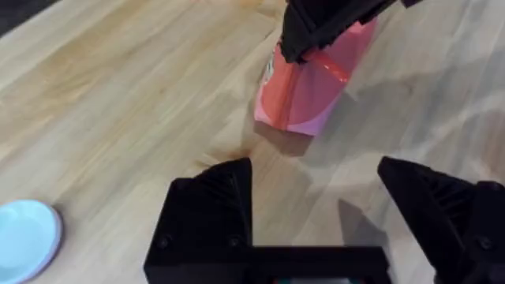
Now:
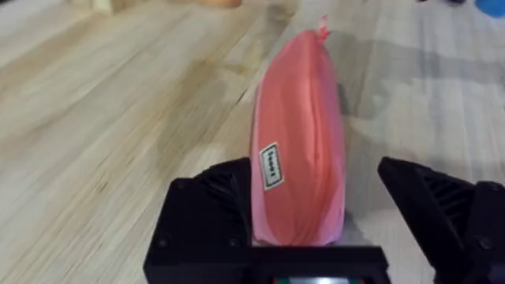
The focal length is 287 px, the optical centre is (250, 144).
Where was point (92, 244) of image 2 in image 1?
[154, 119]
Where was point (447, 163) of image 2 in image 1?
[446, 97]
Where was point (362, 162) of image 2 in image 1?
[358, 89]
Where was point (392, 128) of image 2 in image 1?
[400, 64]
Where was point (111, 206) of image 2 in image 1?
[167, 100]
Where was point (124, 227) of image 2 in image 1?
[173, 113]
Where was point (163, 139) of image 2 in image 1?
[204, 63]
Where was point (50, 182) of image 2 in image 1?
[135, 84]
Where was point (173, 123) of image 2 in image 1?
[213, 53]
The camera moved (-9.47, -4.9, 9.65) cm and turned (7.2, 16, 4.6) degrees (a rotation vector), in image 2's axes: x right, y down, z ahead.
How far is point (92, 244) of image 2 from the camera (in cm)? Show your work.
Match in image 1: (154, 119)
Lens distortion: small
Corrected for the turn = (154, 119) rotated by (-7.2, -16, -4.6) degrees = (53, 167)
Shift in y = 167 − 244 = -77 px
Pixels from centre = 167 − 144 = 23 px
Depth = (focal length × move down − pixels from centre × move ahead) ÷ shift = (287 × (-4.9) − 23 × 9.65) ÷ (-77) = (-1406.3 − 221.95) ÷ (-77) = -1628.25 ÷ (-77) = 21.1 cm
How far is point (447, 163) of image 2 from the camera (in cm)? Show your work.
Match in image 1: (446, 97)
Lens distortion: small
Corrected for the turn = (446, 97) rotated by (-7.2, -16, -4.6) degrees = (341, 127)
Shift in x = 341 − 447 = -106 px
Pixels from centre = 341 − 250 = 91 px
Depth = (focal length × move right − pixels from centre × move ahead) ÷ shift = (287 × (-9.47) − 91 × 9.65) ÷ (-106) = (-2717.89 − 878.15) ÷ (-106) = -3596.04 ÷ (-106) = 33.9 cm
